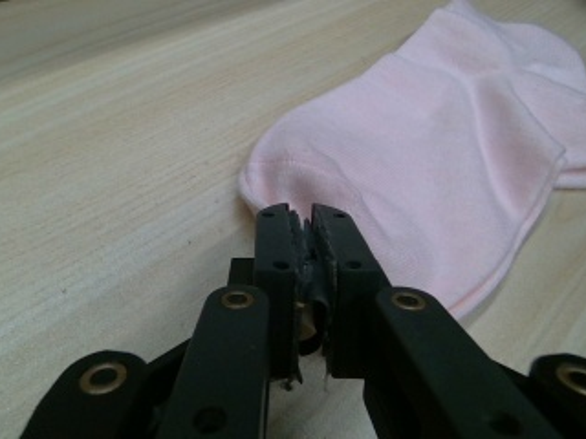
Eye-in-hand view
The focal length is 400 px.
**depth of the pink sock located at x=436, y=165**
About 0.147 meters.

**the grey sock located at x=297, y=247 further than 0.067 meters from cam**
The camera can't see the grey sock from here.

